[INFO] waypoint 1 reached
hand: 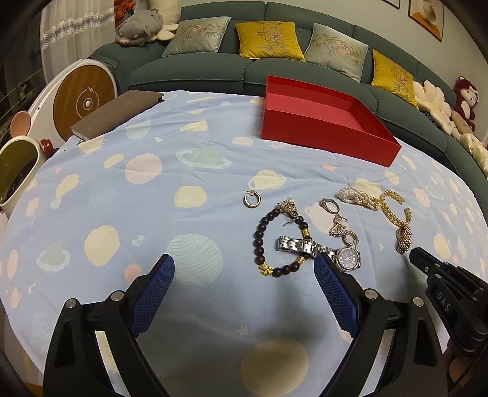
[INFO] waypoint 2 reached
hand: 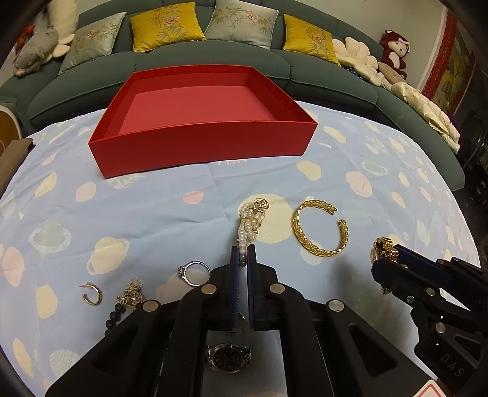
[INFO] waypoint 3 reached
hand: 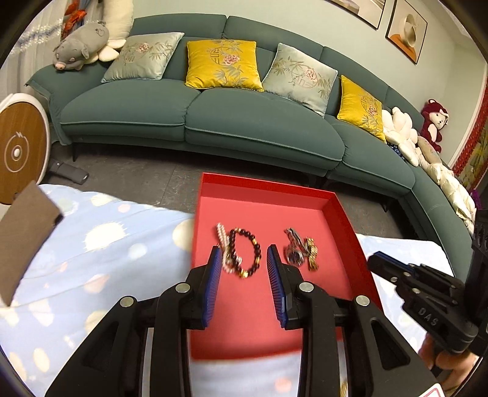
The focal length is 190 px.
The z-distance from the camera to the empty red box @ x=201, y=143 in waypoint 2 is 7 in.
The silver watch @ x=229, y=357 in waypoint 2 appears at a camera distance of 4 in.
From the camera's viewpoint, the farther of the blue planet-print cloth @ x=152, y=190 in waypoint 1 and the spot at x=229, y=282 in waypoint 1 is the blue planet-print cloth @ x=152, y=190 in waypoint 1.
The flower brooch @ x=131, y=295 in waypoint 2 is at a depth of 4 in.
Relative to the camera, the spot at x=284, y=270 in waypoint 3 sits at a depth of 4 in.
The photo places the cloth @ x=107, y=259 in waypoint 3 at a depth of 7 in.
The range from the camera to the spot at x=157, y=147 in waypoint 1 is 10 in.
